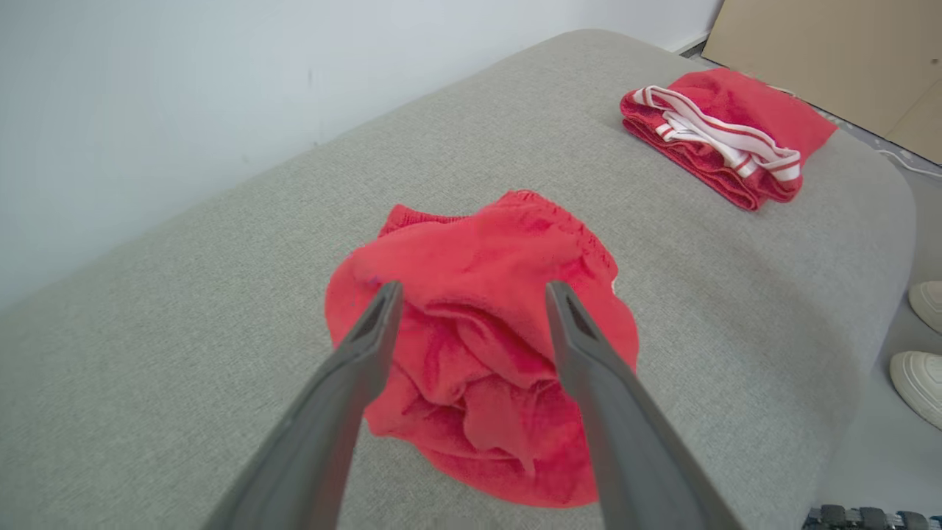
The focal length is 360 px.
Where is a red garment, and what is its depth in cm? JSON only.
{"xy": [724, 124], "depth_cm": 30.0}
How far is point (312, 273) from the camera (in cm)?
24.6
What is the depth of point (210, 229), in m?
0.285
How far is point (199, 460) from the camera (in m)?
0.177
